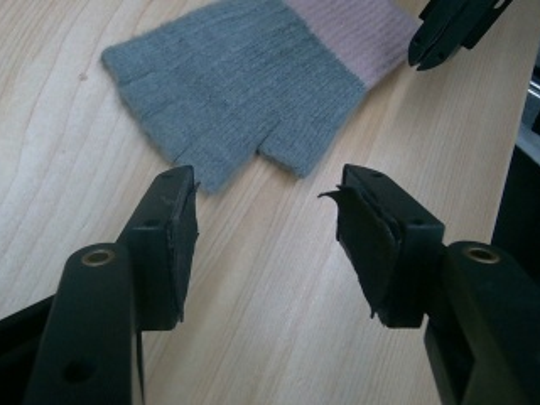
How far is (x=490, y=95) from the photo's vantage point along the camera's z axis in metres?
0.234

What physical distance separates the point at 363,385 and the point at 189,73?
0.177m

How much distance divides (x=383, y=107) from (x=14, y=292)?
0.208 meters

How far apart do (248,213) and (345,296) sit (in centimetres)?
6.2

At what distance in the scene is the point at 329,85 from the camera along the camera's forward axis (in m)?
0.209

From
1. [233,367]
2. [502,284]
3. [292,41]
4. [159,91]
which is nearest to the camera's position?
[502,284]

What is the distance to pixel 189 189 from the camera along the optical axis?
0.333 feet

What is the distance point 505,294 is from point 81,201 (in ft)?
0.527

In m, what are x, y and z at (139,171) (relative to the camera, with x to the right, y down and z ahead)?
(-0.063, -0.015, 0.172)

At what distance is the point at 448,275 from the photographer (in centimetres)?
7.5

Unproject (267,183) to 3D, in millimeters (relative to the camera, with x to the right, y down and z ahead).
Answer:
(-2, -10, 186)

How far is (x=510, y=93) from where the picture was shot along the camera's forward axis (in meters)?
0.238

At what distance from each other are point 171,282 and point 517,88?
255 mm

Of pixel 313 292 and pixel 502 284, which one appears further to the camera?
pixel 313 292

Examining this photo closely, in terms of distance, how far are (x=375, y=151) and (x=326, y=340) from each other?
103 millimetres

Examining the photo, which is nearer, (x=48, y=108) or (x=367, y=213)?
(x=367, y=213)

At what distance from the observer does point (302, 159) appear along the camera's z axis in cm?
19.3

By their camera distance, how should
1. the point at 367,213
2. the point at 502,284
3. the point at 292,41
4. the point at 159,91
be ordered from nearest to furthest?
the point at 502,284 → the point at 367,213 → the point at 159,91 → the point at 292,41

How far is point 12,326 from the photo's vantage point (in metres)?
0.065

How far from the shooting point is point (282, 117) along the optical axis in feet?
0.645

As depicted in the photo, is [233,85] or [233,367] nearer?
[233,367]

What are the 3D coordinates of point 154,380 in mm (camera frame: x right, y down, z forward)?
(-49, 76, 152)

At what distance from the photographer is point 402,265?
81 mm
